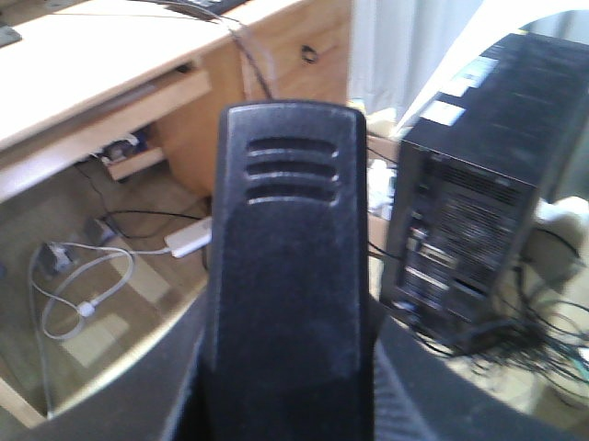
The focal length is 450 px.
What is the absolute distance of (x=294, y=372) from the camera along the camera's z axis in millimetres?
82

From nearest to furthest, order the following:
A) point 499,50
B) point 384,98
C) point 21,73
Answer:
point 21,73 → point 499,50 → point 384,98

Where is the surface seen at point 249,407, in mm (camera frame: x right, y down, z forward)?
(-5, 31, 68)

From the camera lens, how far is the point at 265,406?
66mm

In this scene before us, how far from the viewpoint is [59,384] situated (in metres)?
1.093

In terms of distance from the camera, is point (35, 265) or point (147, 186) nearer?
point (35, 265)

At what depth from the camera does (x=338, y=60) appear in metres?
1.190

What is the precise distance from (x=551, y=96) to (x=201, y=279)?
968mm

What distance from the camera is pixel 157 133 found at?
152.6cm

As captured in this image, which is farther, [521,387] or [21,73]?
[521,387]

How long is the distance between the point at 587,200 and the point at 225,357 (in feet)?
5.101

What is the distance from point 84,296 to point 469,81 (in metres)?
1.125

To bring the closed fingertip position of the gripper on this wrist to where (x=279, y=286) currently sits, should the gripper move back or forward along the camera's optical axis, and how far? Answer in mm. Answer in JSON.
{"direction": "back", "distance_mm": 33}

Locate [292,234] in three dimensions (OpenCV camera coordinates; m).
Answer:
(0.002, 0.007, 0.090)

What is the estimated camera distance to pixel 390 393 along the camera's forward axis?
71 mm

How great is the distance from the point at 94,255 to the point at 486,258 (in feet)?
3.573

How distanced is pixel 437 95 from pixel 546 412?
743 mm

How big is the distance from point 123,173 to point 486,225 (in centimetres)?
118.1

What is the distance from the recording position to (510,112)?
86.3cm

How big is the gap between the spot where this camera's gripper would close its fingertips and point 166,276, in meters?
1.260

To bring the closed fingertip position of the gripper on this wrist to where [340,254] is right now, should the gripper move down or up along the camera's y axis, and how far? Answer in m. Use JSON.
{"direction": "up", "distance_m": 0.019}

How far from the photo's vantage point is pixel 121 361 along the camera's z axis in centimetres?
113.6

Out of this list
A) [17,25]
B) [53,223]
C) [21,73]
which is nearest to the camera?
[21,73]

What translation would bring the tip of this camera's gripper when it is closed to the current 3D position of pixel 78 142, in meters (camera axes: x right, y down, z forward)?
(-0.334, -0.121, 0.624)

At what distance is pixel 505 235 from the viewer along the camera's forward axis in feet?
2.693

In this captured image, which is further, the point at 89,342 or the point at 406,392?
the point at 89,342

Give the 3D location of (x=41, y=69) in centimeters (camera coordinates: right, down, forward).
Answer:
(-41.5, -22.2, 78.6)
